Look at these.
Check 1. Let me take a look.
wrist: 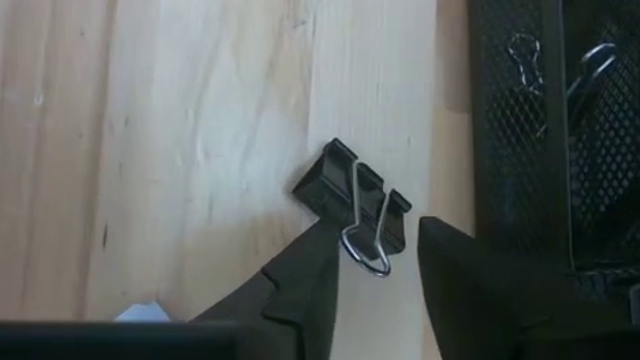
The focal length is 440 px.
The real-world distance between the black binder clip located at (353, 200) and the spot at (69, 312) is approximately 75 millimetres.
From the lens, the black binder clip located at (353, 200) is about 126 millimetres away.
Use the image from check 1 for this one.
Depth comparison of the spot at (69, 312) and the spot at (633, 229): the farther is the spot at (633, 229).
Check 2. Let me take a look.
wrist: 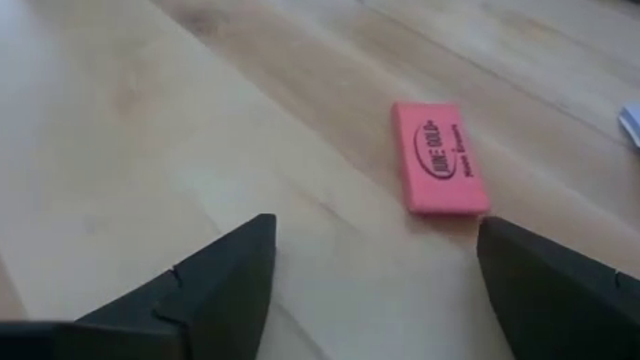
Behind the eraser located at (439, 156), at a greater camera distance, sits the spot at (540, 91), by 33 millimetres.
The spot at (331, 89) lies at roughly 137 millimetres from the camera.
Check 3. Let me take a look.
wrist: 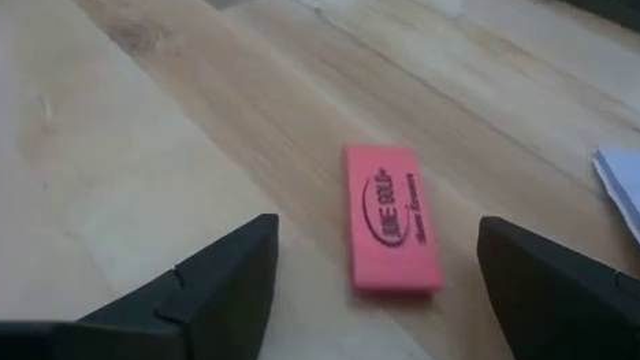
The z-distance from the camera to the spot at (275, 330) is 85 millimetres.
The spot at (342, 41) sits 145 millimetres from the camera.
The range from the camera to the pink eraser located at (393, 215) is 96 millimetres.
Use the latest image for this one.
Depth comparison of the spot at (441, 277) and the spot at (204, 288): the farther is the spot at (441, 277).
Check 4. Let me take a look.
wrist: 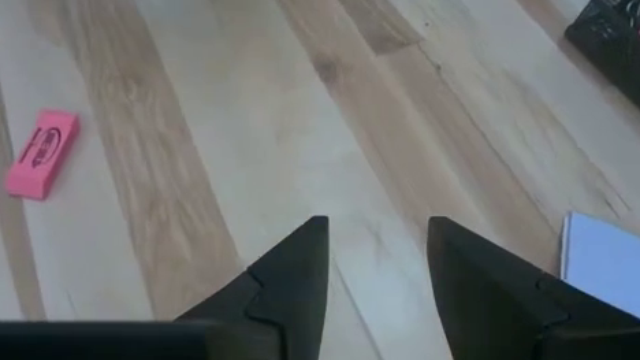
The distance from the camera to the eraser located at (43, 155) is 240 millimetres.
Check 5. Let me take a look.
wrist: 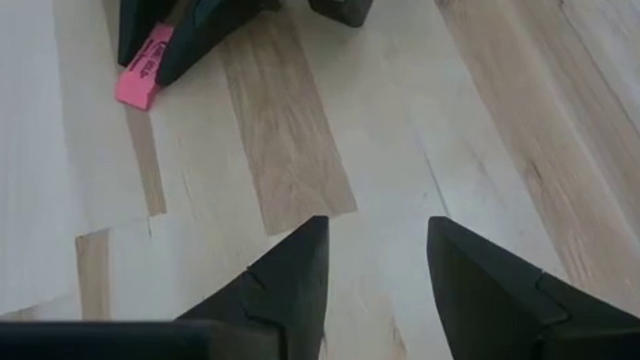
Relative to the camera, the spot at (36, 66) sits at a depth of 249 millimetres.
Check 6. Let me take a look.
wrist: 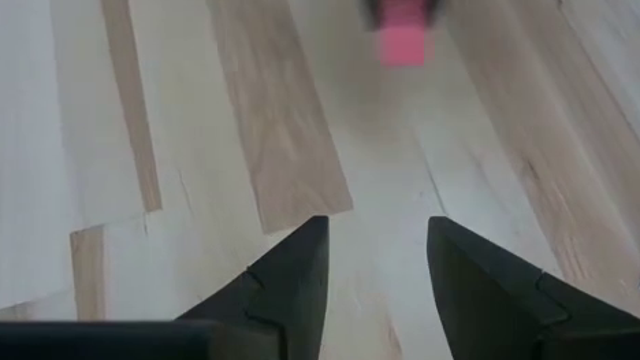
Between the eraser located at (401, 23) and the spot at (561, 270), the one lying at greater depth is the spot at (561, 270).
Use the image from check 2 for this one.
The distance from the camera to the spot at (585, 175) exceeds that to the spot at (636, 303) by 57 millimetres.
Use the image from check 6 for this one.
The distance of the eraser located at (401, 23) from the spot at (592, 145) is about 138 millimetres.
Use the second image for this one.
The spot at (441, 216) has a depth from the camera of 108 millimetres.
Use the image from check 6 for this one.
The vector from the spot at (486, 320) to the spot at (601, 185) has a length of 196 millimetres.
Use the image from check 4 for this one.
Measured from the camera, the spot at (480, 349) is 78 millimetres away.
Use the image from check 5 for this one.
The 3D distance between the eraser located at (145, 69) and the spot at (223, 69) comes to 41 millimetres.
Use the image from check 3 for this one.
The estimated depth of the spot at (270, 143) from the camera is 114 millimetres.
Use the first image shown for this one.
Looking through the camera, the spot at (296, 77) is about 130 millimetres away.
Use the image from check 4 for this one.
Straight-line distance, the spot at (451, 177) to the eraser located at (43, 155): 225 millimetres.
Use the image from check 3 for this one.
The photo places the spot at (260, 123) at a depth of 118 millimetres.
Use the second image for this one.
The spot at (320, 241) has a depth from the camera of 101 millimetres.
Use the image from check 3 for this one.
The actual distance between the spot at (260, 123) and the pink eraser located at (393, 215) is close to 44 millimetres.
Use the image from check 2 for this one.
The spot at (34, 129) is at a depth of 118 millimetres.
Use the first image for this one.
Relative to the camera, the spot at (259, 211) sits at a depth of 126 millimetres.
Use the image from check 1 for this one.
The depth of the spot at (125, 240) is 113 millimetres.
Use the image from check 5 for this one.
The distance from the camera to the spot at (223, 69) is 249 millimetres.
